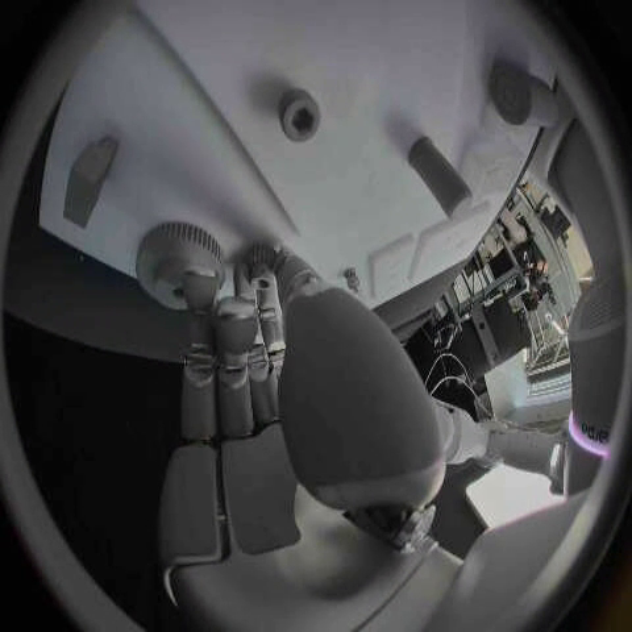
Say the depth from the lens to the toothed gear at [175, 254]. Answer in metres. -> About 0.078 metres
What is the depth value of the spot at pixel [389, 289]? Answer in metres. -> About 0.257 metres
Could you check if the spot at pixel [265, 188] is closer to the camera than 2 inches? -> No
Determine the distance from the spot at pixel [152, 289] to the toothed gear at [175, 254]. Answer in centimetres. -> About 3.0 centimetres
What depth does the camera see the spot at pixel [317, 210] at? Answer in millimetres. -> About 92 millimetres
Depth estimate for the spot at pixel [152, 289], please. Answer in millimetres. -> About 84 millimetres
